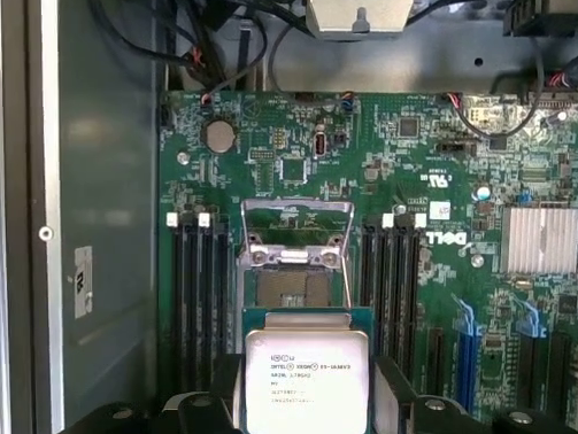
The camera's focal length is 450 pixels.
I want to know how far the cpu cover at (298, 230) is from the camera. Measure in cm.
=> 29.8 centimetres
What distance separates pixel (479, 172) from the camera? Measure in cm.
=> 29.8 centimetres
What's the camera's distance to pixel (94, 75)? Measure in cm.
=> 19.9 centimetres
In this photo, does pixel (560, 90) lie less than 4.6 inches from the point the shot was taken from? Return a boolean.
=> False
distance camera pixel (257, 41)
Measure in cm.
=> 31.1 centimetres
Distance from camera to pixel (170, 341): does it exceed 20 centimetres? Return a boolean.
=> True
